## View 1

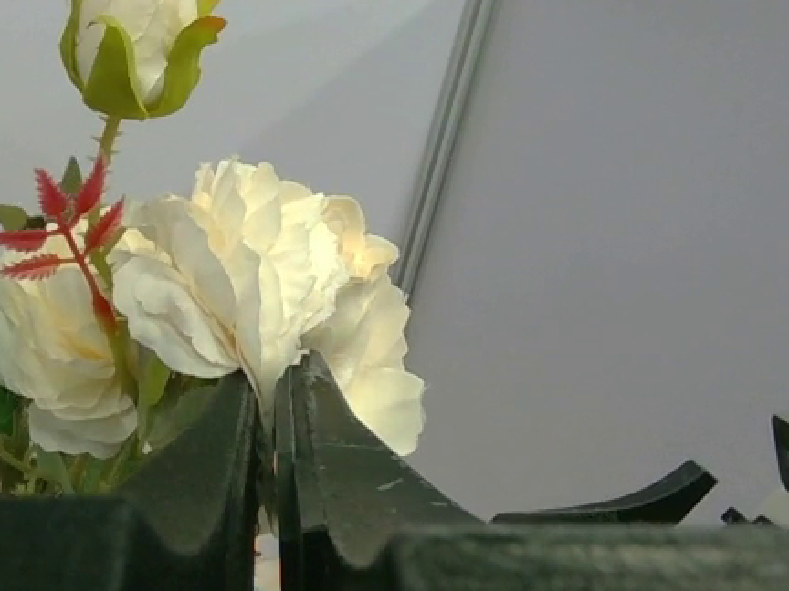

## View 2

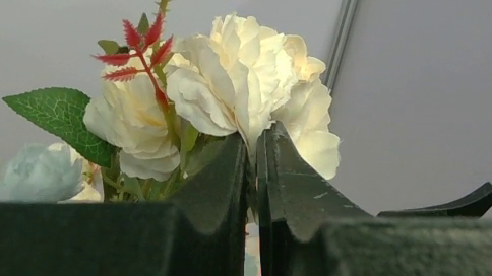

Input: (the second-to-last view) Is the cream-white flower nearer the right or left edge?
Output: left
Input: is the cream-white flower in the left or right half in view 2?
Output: left
